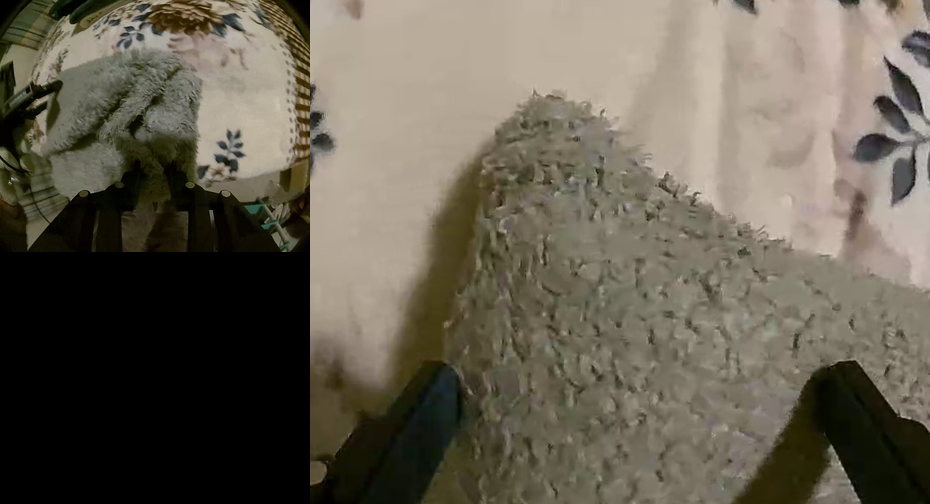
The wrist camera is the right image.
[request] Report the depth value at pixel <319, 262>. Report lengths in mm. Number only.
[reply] 150
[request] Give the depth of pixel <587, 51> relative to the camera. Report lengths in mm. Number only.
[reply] 178
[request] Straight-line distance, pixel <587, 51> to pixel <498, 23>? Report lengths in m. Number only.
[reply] 0.035
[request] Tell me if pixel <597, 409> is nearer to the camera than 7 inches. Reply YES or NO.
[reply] YES
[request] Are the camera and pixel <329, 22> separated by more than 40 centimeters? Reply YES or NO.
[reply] NO
